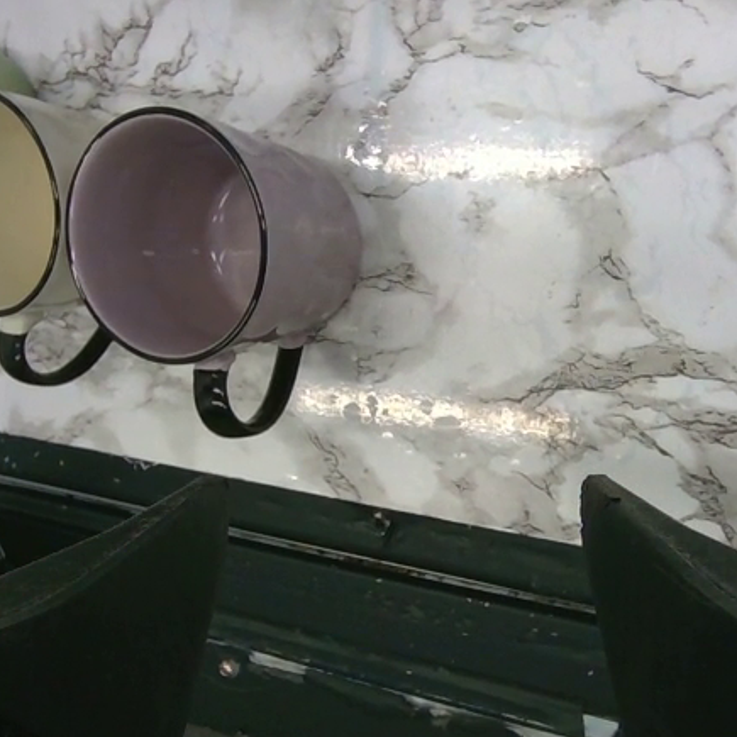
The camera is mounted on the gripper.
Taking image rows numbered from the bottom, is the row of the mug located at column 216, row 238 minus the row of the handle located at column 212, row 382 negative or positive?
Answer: positive
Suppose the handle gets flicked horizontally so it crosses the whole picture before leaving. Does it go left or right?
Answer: right
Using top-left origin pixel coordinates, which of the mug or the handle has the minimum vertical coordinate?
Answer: the mug
